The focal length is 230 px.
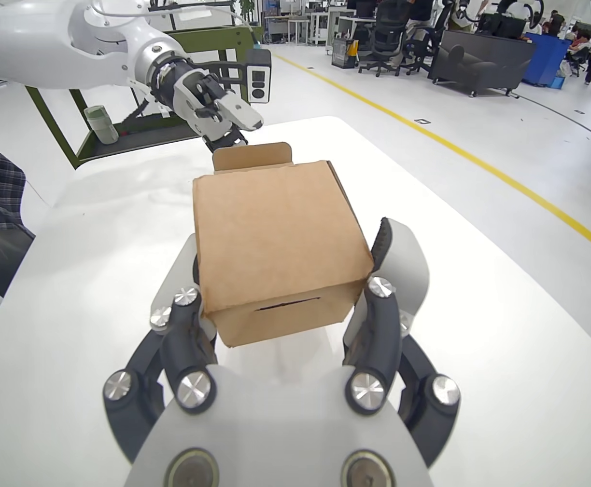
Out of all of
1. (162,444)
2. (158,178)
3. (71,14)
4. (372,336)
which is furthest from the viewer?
(158,178)

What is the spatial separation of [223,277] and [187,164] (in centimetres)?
41.7

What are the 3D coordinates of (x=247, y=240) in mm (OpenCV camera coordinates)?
(-22, -2, 104)

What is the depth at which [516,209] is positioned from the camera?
1465 millimetres

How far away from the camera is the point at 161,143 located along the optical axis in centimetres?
90.3

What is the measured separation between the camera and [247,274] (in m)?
0.095

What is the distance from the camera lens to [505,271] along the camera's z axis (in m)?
0.255

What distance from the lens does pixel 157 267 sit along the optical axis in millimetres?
273

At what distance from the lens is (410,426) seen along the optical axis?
0.209ft

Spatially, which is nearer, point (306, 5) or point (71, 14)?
point (71, 14)

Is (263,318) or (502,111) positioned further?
(502,111)

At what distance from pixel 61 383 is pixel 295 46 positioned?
291.15 inches

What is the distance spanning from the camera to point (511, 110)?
2.831 meters

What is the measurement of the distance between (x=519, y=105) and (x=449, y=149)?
2348 millimetres

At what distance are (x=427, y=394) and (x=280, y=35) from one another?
737.8cm

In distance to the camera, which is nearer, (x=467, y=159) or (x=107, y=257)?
(x=107, y=257)

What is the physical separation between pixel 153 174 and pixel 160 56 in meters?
0.221

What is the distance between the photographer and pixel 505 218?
4.614ft

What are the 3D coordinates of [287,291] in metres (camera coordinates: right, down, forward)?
(-0.004, 0.019, 0.092)

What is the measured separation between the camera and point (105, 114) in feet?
2.781

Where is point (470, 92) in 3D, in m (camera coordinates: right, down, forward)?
(2.715, -2.347, 3.308)

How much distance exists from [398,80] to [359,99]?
1389mm

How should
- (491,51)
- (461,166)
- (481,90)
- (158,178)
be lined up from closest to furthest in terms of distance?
(158,178) → (461,166) → (491,51) → (481,90)
